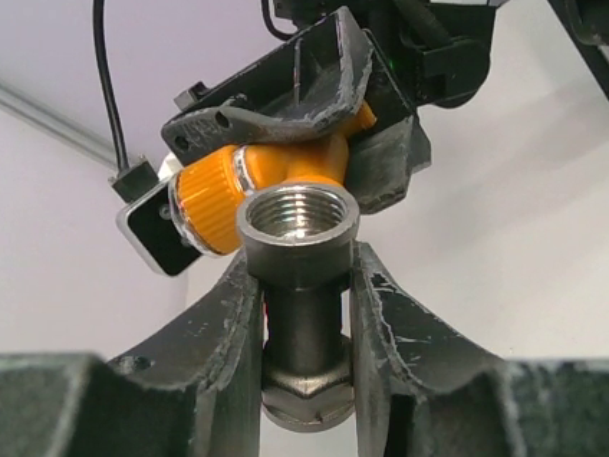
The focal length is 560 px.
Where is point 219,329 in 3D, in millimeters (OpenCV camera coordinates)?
(-14, 16, 91)

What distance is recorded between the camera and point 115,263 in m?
0.909

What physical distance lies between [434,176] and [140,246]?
480 millimetres

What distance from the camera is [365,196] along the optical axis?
17.6 cm

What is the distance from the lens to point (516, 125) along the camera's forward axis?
2.072 feet

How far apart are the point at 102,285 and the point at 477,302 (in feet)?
1.873

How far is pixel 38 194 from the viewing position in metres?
0.858

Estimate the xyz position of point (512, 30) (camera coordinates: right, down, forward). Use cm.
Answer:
(27.0, -25.7, 70.1)

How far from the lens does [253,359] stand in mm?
99

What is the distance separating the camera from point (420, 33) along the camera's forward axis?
31.8cm

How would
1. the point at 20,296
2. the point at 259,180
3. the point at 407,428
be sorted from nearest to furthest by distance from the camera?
the point at 407,428
the point at 259,180
the point at 20,296

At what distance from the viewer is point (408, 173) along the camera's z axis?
0.177m

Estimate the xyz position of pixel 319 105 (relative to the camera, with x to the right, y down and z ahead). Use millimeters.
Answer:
(5, -39, 173)

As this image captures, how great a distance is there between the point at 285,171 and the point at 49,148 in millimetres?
834

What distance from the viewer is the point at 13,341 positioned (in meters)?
0.735

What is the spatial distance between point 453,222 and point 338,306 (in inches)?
21.31

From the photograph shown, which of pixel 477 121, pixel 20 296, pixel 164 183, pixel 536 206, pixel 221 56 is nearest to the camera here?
pixel 164 183

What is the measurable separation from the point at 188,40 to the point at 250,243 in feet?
2.564

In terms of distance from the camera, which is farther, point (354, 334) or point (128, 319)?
point (128, 319)

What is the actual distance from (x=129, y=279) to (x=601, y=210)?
2.276 ft

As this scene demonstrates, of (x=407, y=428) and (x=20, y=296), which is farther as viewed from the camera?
(x=20, y=296)

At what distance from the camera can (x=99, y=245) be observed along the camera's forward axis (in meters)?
0.901

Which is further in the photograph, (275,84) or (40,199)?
(40,199)
